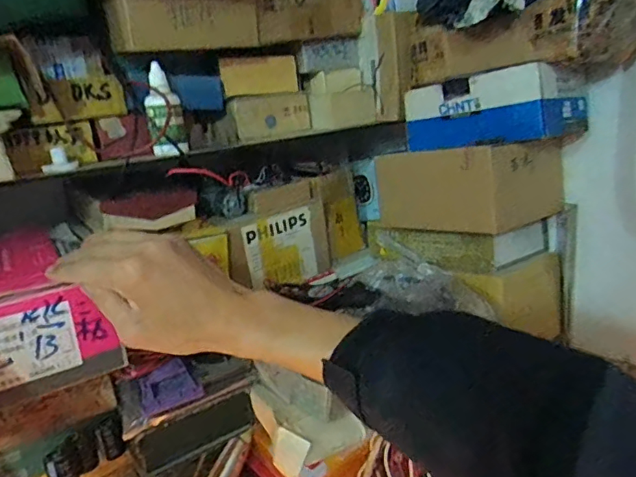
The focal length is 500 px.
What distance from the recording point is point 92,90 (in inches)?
20.92

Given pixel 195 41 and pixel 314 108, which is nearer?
pixel 195 41

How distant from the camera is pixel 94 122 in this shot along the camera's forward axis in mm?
538

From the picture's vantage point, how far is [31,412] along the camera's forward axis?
503 mm

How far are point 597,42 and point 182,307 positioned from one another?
1.439 ft

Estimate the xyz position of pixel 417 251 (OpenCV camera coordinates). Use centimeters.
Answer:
(13.1, 1.7, 64.7)

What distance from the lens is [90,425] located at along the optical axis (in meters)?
0.530

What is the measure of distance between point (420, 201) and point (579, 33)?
0.232m

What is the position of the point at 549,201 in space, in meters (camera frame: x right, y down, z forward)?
(0.273, -0.043, 0.574)

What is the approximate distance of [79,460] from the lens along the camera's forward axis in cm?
51.9

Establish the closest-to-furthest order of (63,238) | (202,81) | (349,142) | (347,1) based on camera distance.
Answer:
(63,238) → (202,81) → (347,1) → (349,142)

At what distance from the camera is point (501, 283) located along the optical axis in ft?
1.778

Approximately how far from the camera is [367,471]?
526mm

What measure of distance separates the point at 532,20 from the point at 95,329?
49.9 centimetres

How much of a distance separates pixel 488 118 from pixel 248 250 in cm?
32.3

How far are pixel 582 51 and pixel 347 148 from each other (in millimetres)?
372

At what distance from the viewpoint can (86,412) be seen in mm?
528

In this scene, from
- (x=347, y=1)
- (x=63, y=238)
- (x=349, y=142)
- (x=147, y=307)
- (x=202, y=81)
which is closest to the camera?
(x=147, y=307)

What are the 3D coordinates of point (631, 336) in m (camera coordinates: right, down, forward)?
(0.372, 0.116, 0.571)

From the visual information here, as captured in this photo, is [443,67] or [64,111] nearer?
[64,111]

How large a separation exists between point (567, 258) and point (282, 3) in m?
0.465

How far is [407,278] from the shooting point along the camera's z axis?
0.568 m

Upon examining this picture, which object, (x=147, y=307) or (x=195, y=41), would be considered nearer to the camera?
(x=147, y=307)
